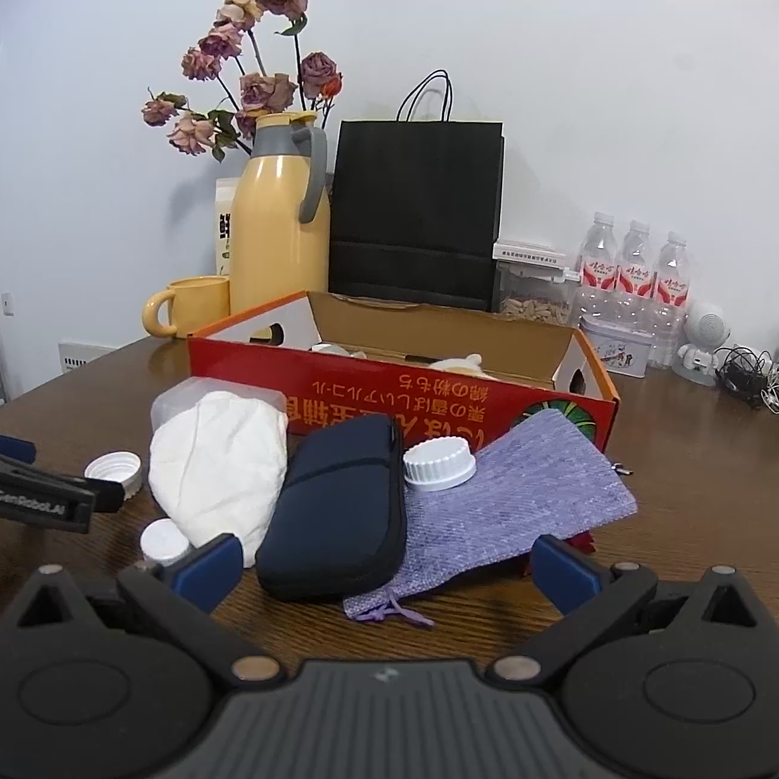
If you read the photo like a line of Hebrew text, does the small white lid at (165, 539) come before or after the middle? after
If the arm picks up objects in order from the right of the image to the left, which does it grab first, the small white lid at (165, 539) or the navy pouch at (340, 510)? the navy pouch
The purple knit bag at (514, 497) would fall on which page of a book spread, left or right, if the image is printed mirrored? left
